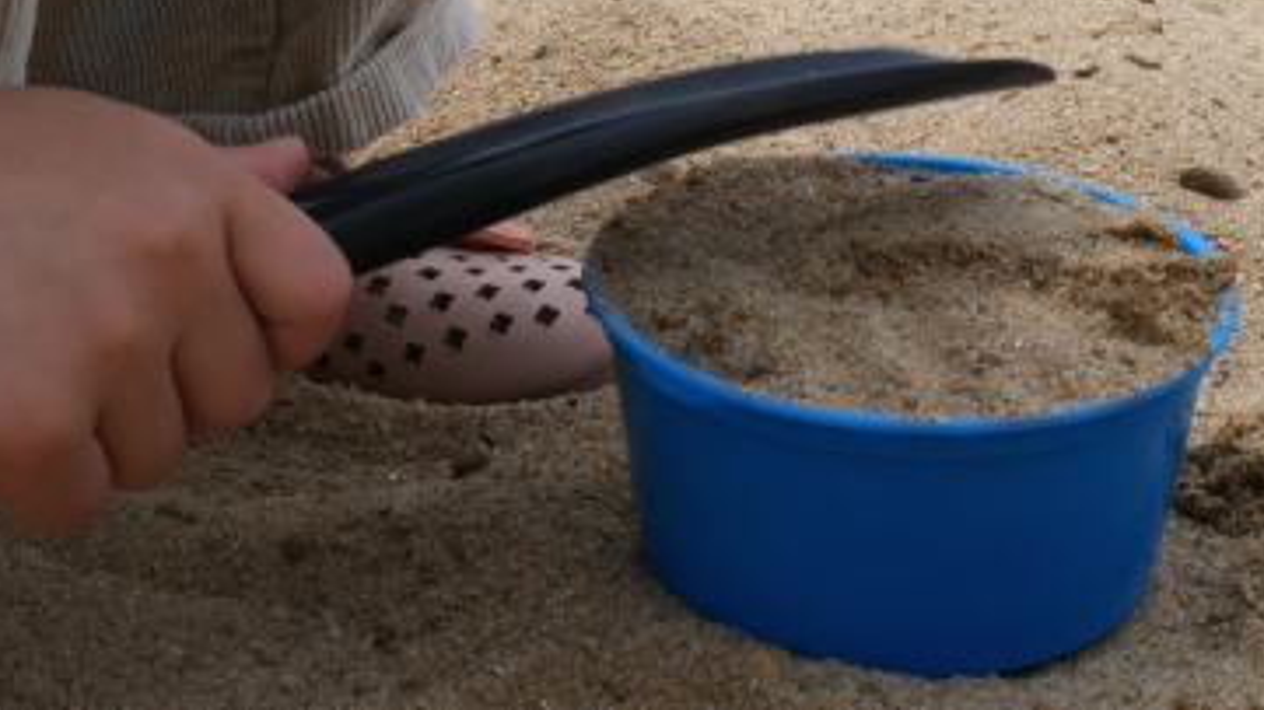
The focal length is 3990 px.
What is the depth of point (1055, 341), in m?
0.910
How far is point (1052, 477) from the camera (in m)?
0.886
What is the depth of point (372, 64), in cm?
101.3
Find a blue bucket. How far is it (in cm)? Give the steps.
Pixel: (905, 505)
Edge pixels: (639, 498), (1164, 505)
Size in the image = √((1164 − 639)² + (505 − 498)²) = 525 px
Physical size ≈ 11.8 cm
Distance = focal length × physical size ÷ size in the image = 3990 × 11.8 ÷ 525 = 89.7 cm
